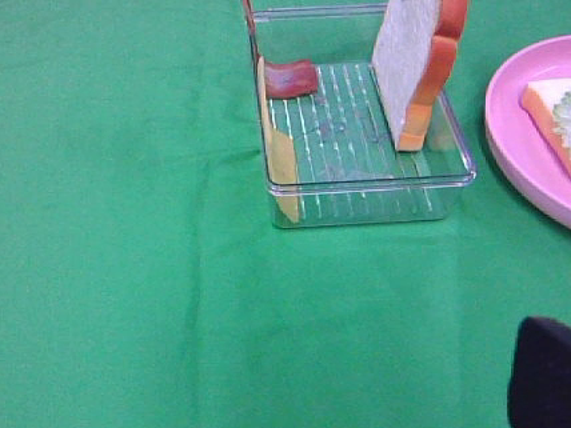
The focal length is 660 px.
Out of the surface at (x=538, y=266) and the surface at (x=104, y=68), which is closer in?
the surface at (x=538, y=266)
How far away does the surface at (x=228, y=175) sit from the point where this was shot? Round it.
47 cm
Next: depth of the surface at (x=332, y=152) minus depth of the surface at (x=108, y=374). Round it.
12 cm
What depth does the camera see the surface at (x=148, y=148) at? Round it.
49 cm
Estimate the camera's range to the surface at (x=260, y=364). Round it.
38 cm
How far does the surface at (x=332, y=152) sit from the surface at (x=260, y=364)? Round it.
18 cm
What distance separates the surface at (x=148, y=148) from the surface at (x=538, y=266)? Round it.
28 cm
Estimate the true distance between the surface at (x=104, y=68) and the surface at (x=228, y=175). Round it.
16 cm
